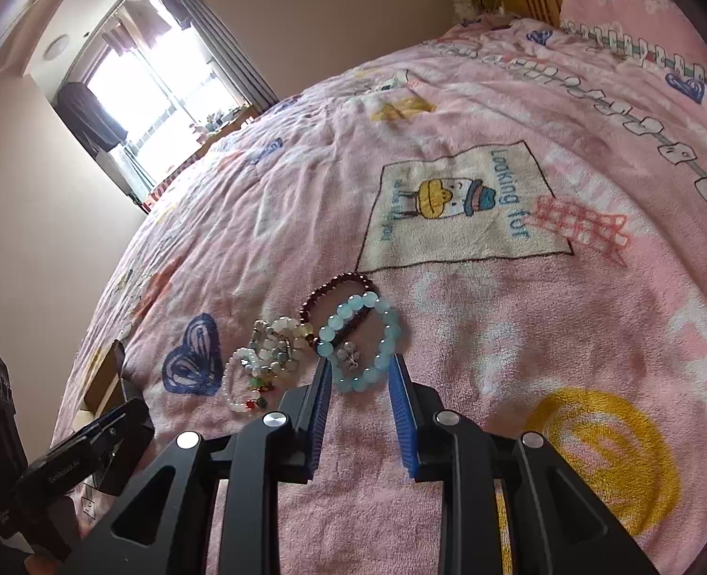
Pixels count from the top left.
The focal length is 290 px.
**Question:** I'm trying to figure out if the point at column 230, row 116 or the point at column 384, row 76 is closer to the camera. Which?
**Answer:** The point at column 384, row 76.

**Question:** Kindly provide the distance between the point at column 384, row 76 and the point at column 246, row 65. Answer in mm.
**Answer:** approx 1832 millimeters

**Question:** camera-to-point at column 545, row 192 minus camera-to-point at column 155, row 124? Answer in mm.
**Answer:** About -1860 millimeters.

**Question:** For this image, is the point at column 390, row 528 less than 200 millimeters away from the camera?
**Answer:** Yes.

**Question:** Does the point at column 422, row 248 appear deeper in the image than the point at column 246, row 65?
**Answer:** No.

